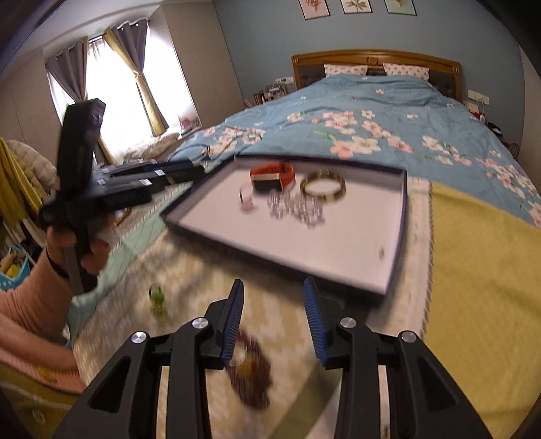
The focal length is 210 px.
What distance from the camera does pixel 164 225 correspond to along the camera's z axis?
1.008ft

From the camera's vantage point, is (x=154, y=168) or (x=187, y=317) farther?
(x=154, y=168)

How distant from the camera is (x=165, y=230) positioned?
0.296m

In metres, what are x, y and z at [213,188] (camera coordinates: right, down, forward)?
(-0.102, -0.079, 0.347)

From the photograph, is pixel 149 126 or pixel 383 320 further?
pixel 149 126

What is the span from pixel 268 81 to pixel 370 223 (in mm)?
2739

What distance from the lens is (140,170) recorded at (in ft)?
0.660

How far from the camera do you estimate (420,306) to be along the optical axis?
0.133m

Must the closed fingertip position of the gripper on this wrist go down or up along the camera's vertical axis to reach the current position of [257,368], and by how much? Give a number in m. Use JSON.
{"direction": "down", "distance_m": 0.062}

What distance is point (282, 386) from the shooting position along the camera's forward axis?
0.395ft

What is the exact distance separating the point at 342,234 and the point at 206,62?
2847 mm

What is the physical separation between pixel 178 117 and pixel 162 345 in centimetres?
294.4

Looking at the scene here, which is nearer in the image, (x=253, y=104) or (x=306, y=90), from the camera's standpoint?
(x=306, y=90)

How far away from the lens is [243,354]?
14.5cm

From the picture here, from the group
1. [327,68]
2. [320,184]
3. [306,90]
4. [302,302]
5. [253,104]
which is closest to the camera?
[302,302]

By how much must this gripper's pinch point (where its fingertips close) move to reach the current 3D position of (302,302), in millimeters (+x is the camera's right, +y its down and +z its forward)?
(25, 22, 39)

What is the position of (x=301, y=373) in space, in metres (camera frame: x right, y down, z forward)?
(0.021, 0.101, 0.125)

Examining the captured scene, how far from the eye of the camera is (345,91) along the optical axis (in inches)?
45.86

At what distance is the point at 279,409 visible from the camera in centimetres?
10.7

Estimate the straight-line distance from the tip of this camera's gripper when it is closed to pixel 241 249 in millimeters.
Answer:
67

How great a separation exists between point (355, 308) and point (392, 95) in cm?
161.4

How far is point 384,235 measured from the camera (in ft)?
0.639

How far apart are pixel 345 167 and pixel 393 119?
0.704 metres

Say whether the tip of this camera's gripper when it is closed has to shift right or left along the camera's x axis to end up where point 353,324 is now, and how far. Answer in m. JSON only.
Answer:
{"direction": "right", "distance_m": 0.032}

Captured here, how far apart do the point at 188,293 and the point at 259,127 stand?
0.981 m

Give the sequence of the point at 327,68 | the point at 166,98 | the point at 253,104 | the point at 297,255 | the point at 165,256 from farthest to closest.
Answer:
1. the point at 253,104
2. the point at 166,98
3. the point at 327,68
4. the point at 165,256
5. the point at 297,255

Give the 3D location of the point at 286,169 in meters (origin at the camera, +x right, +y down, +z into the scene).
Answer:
(0.023, -0.100, 0.313)
